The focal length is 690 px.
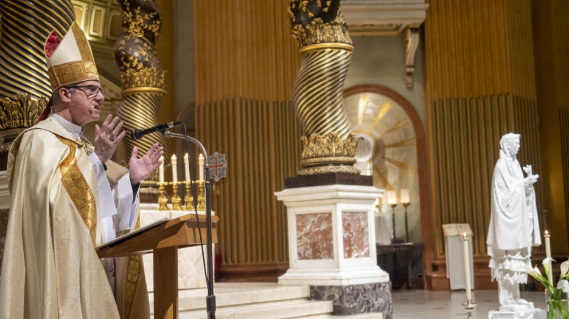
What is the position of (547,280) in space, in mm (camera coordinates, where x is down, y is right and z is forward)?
(723, 1570, 4137)

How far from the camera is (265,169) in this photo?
1094cm

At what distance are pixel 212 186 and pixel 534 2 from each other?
7.13 m

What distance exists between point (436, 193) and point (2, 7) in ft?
28.5

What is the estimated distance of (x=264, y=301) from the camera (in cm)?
585

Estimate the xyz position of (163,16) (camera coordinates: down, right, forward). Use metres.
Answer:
(-2.62, -2.21, 12.64)

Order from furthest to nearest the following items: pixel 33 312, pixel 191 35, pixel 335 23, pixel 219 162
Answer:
pixel 191 35
pixel 219 162
pixel 335 23
pixel 33 312

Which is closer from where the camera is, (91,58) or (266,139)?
(91,58)

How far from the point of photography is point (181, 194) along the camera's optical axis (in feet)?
33.1

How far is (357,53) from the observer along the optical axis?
12.6 m

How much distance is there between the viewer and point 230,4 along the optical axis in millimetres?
11055

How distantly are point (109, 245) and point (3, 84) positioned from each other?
220 centimetres

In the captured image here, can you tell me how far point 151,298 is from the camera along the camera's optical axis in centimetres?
537

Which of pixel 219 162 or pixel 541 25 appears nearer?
pixel 219 162

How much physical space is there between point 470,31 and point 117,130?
9964 millimetres

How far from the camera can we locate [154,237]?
2672 mm

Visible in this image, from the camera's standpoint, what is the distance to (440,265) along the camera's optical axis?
451 inches

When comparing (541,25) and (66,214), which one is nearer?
(66,214)

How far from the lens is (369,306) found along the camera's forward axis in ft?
20.5

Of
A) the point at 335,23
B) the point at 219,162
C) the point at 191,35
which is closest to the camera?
the point at 335,23

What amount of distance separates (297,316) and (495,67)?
7407 millimetres

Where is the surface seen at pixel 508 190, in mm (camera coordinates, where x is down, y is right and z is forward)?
(303, 2186, 6762)

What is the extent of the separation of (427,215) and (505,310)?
540cm
